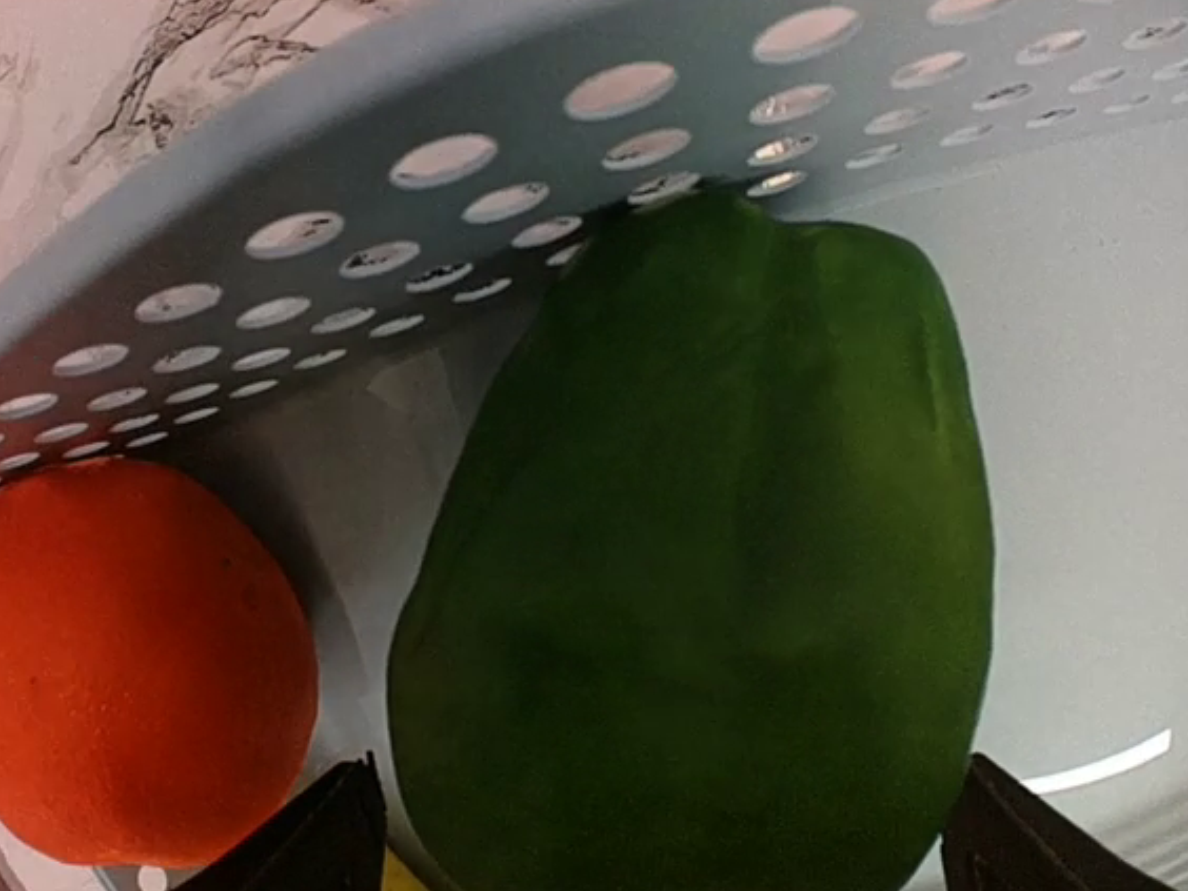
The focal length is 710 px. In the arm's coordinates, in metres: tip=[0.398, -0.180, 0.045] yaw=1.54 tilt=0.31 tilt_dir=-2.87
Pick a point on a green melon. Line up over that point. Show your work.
Green melon: pixel (694, 643)
Going straight down, the gripper lands at: (679, 689)
Gap right in the picture ≈ 0.006 m
Gap up in the picture ≈ 0.037 m
Picture right, in the arm's axes = (cos(yaw), sin(yaw)) = (cos(1.54), sin(1.54)) = (0.031, 1.000)
Picture up, in the arm's axes = (-sin(yaw), cos(yaw)) = (-1.000, 0.031)
Move = gap right * picture right + gap up * picture up = 0.006 * (0.031, 1.000) + 0.037 * (-1.000, 0.031) = (-0.037, 0.007) m
New position = tip + move = (0.398, -0.180) + (-0.037, 0.007) = (0.361, -0.173) m
Length of the move = sqrt((-0.037)^2 + 0.007^2) = 0.038 m
Lined up before the move (within 0.02 m)? 0.038 >= 0.02, so no
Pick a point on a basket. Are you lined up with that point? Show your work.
Basket: pixel (1058, 102)
Going straight down, the gripper lands at: (679, 689)
Gap right in the picture ≈ 0.055 m
Gap up in the picture ≈ 0.099 m
Picture right, in the arm's axes = (cos(yaw), sin(yaw)) = (cos(1.54), sin(1.54)) = (0.031, 1.000)
Picture up, in the arm's axes = (-sin(yaw), cos(yaw)) = (-1.000, 0.031)
Move = gap right * picture right + gap up * picture up = 0.055 * (0.031, 1.000) + 0.099 * (-1.000, 0.031) = (-0.097, 0.058) m
New position = tip + move = (0.398, -0.180) + (-0.097, 0.058) = (0.301, -0.122) m
Length of the move = sqrt((-0.097)^2 + 0.058^2) = 0.113 m
Lined up (within 0.02 m)? 0.113 >= 0.02, so no
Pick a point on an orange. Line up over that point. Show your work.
Orange: pixel (142, 660)
Going straight down, the gripper lands at: (679, 689)
Gap right in the picture ≈ -0.070 m
Gap up in the picture ≈ 0.026 m
Picture right, in the arm's axes = (cos(yaw), sin(yaw)) = (cos(1.54), sin(1.54)) = (0.031, 1.000)
Picture up, in the arm's axes = (-sin(yaw), cos(yaw)) = (-1.000, 0.031)
Move = gap right * picture right + gap up * picture up = -0.070 * (0.031, 1.000) + 0.026 * (-1.000, 0.031) = (-0.028, -0.069) m
New position = tip + move = (0.398, -0.180) + (-0.028, -0.069) = (0.370, -0.249) m
Length of the move = sqrt((-0.028)^2 + (-0.069)^2) = 0.074 m
Lined up before the move (within 0.02 m)? 0.074 >= 0.02, so no
